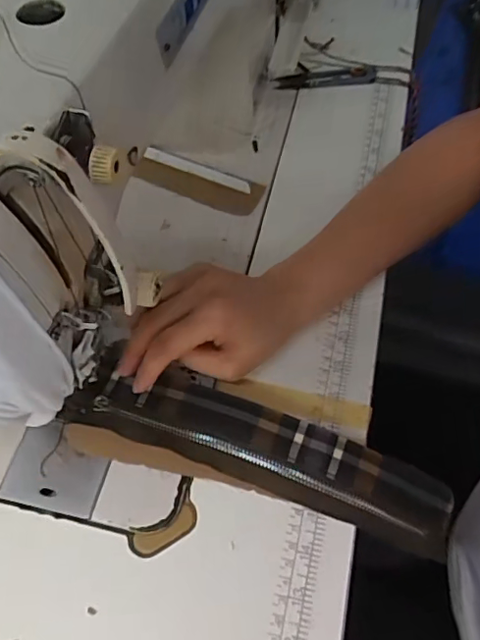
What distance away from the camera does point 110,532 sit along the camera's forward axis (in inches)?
13.40

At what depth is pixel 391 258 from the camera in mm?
406

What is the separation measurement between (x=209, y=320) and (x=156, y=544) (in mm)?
140

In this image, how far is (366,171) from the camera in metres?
0.489

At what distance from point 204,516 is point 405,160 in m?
0.303

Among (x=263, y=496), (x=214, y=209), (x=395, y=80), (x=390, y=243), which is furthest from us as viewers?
(x=395, y=80)

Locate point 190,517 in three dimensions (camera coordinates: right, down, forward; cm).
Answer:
(-3.1, 12.4, 34.6)

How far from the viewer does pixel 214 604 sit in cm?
32.0

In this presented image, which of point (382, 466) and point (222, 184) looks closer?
point (382, 466)

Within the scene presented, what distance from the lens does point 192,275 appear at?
0.361 meters

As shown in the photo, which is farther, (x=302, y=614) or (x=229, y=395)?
(x=229, y=395)

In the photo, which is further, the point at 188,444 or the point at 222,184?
the point at 222,184

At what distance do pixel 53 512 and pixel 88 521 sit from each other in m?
0.024

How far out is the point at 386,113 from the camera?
0.528 meters

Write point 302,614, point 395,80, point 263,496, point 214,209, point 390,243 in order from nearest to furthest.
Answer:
1. point 302,614
2. point 263,496
3. point 390,243
4. point 214,209
5. point 395,80

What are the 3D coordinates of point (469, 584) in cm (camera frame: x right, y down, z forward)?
(18.4, 21.1, 44.0)

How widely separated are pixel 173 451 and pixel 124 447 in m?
0.033

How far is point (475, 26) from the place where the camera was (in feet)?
2.381

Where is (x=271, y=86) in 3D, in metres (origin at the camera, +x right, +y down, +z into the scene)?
(0.031, -0.233, 0.541)

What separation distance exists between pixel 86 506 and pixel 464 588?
1.015 ft

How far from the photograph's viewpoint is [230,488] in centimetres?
35.0

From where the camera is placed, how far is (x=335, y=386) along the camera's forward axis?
384mm

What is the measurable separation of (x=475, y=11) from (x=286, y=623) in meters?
0.792
